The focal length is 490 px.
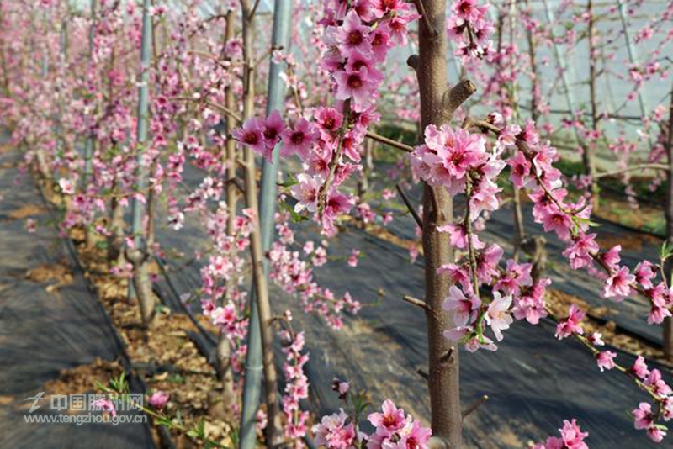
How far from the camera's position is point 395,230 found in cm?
936

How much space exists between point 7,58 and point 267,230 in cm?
1695

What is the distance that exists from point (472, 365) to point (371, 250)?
3491 mm

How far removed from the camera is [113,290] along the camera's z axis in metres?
6.58

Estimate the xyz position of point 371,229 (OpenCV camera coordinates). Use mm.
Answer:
(677, 106, 9438)

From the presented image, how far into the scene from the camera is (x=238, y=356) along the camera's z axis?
426 cm

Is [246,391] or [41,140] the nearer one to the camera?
[246,391]

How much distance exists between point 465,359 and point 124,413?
10.7ft

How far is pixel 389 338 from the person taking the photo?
560 cm

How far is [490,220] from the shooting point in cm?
988

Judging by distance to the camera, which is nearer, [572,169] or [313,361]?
[313,361]

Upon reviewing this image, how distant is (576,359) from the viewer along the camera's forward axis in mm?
5035

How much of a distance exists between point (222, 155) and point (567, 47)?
10.7m

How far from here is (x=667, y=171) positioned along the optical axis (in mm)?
5070

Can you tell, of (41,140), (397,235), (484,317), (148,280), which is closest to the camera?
(484,317)

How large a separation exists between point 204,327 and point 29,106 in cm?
878

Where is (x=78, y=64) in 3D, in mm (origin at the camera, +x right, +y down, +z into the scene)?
(-4539, -2821, 8562)

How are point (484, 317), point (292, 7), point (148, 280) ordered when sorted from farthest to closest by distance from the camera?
point (148, 280) > point (292, 7) > point (484, 317)

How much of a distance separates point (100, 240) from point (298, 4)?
785cm

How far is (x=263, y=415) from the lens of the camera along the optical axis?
375 centimetres

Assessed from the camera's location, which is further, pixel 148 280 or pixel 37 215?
pixel 37 215

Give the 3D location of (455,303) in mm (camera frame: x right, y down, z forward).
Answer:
(251, 166, 1025)

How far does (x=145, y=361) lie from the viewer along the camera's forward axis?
4.86 metres
